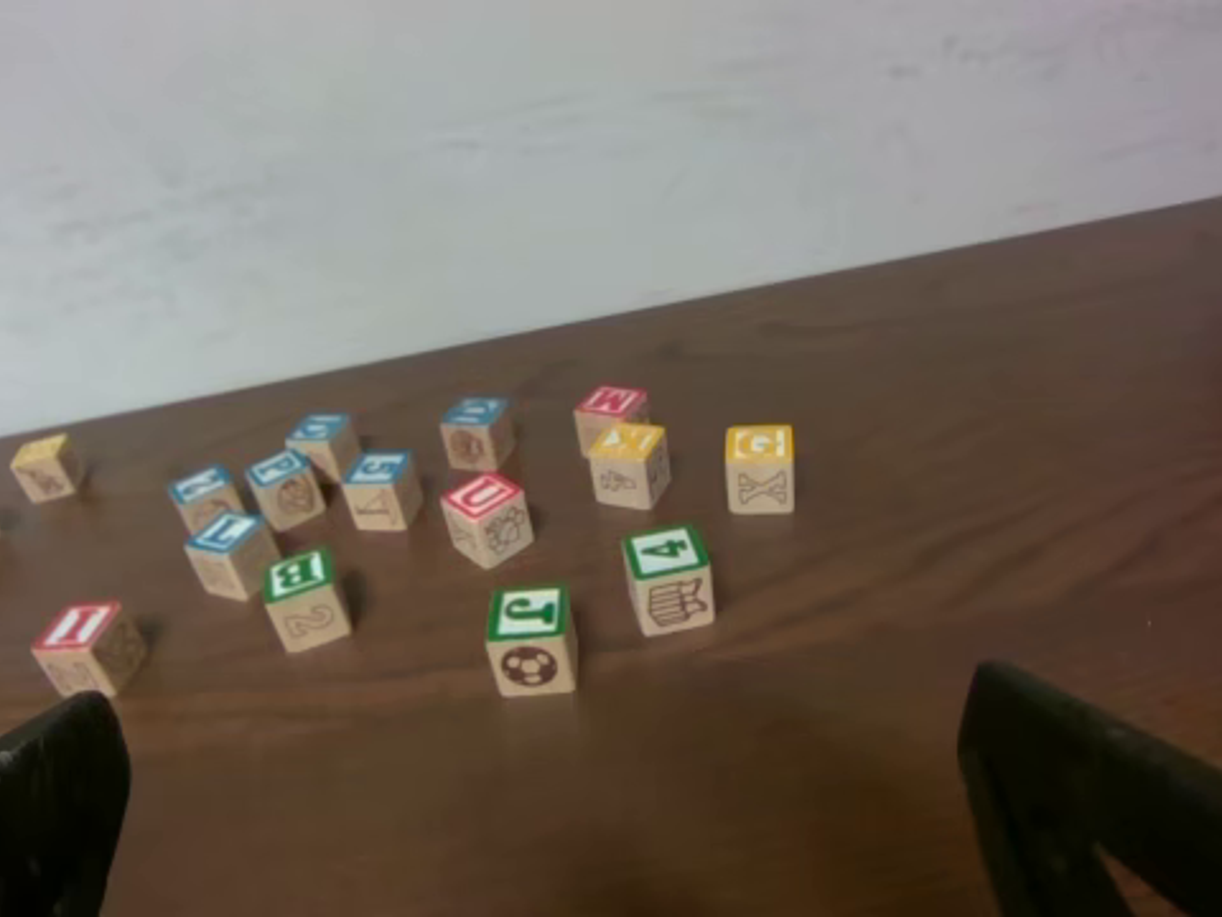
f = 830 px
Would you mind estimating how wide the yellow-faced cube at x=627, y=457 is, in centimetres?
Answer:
3.9 centimetres
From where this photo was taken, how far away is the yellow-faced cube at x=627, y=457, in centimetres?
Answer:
39.7 centimetres
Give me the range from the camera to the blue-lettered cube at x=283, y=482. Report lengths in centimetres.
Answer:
44.2 centimetres
